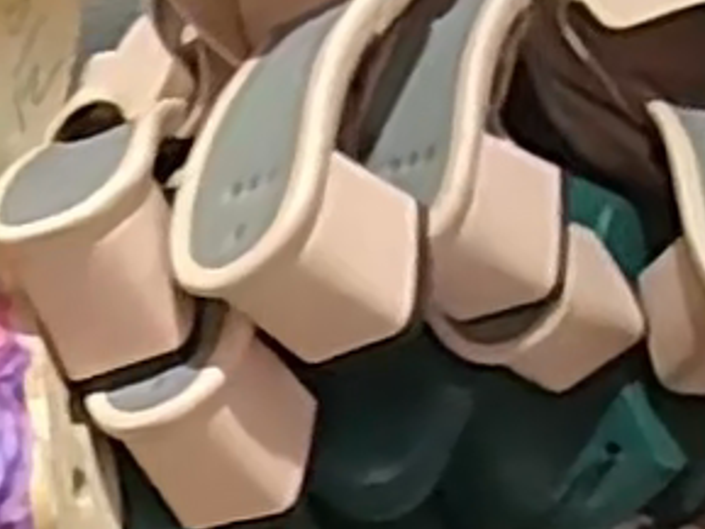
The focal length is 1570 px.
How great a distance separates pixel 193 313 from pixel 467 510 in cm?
18.3

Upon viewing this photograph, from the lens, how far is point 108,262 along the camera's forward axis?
1.564 feet

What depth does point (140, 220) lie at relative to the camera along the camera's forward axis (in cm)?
48.6

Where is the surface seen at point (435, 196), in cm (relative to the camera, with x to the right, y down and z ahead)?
(2.5, -2.1, 51.1)

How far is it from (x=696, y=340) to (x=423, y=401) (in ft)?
0.31

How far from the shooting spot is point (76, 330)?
487 millimetres

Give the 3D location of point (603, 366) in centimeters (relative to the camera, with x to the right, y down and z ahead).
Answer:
(9.0, 3.8, 60.4)

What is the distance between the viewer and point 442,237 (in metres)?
0.51

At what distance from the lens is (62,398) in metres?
0.49

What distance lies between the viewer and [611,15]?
0.60 metres

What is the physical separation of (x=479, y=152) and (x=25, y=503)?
187mm

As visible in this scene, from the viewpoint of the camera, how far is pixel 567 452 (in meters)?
0.61

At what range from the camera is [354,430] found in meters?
0.60

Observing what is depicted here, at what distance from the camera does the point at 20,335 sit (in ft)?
1.59

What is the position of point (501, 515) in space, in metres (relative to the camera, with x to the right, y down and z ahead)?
(0.056, 0.098, 0.626)
